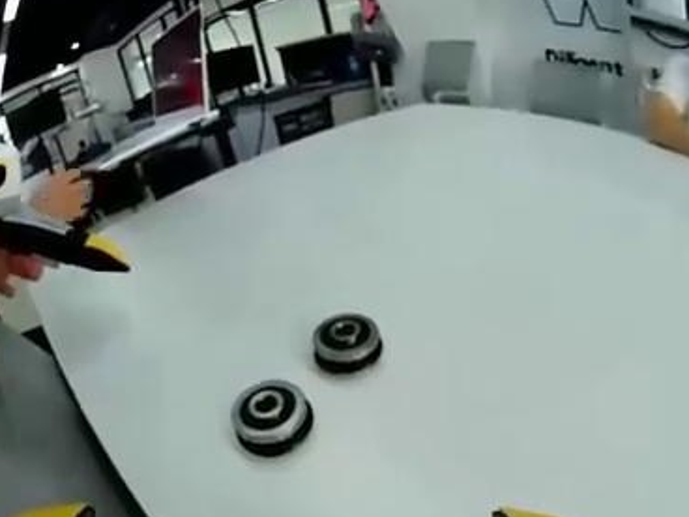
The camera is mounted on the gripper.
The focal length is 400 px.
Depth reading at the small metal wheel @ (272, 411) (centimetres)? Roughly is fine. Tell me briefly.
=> About 20 cm.
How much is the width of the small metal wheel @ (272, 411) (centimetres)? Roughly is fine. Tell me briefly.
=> Looks like 4 cm.
